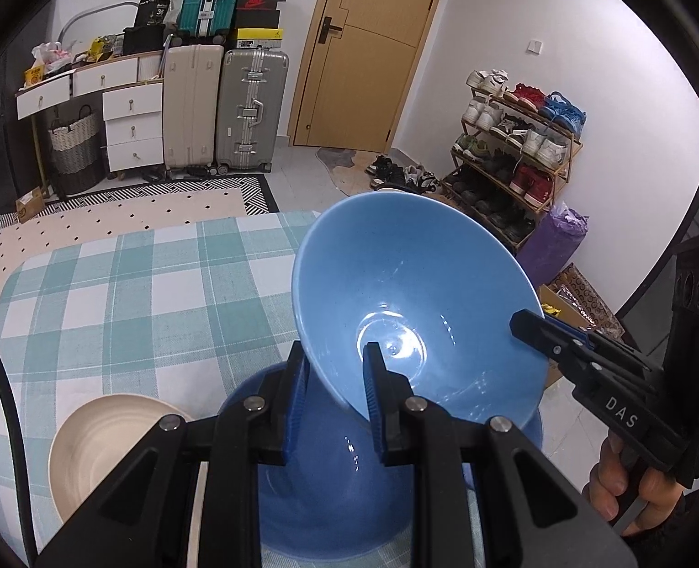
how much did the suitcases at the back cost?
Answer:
Can't tell their price from a photo.
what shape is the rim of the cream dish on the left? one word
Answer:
Round
Checking: how far is the light blue glazed ceramic bowl at (413, 287) from my camera right now? Use mm. Use a full sentence.
Answer:
In this image, the depth of the light blue glazed ceramic bowl at (413, 287) is roughly 214 mm.
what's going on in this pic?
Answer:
A gripper is holding up a bowl over a table with other dishes on it, in a room with suitcases, a door and a rack of shoes.
Where along the depth axis is the darker blue ceramic bowl at (336, 493), counting from the camera? Use mm. Use a full sentence.
Answer:
The camera depth at the darker blue ceramic bowl at (336, 493) is 256 mm.
How far is the point at (116, 310) from where the picture was taken? Use mm. Use a full sentence.
Answer:
The point at (116, 310) has a depth from the camera of 329 mm.
